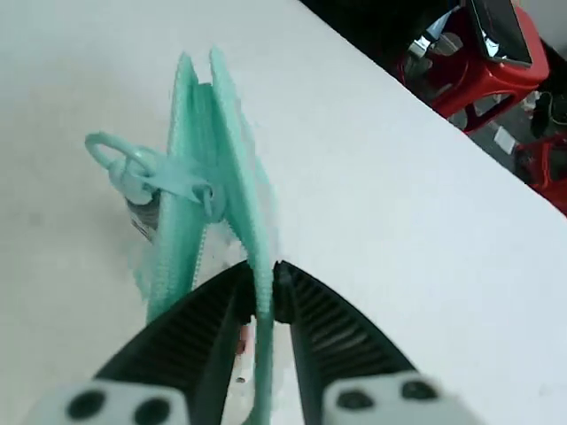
How far apart are point x=561, y=96 and point x=369, y=271 in real space, point to point? A rough figure will do.
Approximately 1867 mm.
which is nearer, point x=209, y=24 or point x=561, y=96
It's point x=209, y=24.
closest to cam between point x=369, y=271 and point x=23, y=359?
Point x=23, y=359, it seems.
Please report the distance between the lens and point x=447, y=165. A rough figure will do.
I'd say 438 mm.
Report the depth value at point x=280, y=153. A rough figure will do.
Estimated at 355 mm.
Where along the depth axis is point x=248, y=117, counting from the camera? A rough figure will do.
About 349 mm from the camera.
I want to know how far point x=23, y=359 is from point x=280, y=153. A rough figure will do.
approx 237 mm
